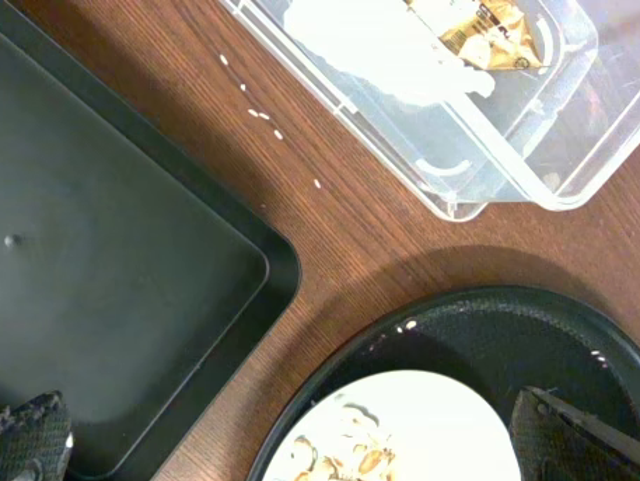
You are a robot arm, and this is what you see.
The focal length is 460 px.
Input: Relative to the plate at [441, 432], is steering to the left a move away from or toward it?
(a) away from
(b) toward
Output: a
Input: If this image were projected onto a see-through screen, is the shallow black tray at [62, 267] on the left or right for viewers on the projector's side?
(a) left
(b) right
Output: a
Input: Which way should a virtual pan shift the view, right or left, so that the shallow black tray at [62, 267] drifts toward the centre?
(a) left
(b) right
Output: a
